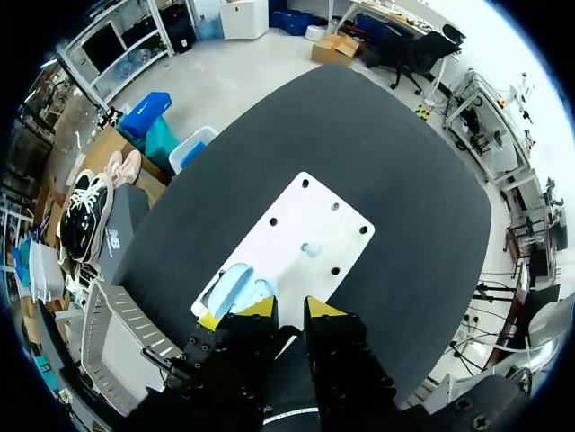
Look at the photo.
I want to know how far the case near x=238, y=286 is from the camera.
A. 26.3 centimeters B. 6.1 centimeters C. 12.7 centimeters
C
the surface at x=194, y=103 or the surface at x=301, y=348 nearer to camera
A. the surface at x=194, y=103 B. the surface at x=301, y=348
B
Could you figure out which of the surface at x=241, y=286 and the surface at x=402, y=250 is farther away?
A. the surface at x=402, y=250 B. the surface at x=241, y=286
A
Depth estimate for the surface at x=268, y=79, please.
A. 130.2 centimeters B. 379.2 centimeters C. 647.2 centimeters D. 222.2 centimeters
A
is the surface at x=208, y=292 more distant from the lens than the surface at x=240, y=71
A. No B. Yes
A
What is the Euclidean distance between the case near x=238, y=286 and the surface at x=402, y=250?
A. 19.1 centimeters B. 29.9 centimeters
B
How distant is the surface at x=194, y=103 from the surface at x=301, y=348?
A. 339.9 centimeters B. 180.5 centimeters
B
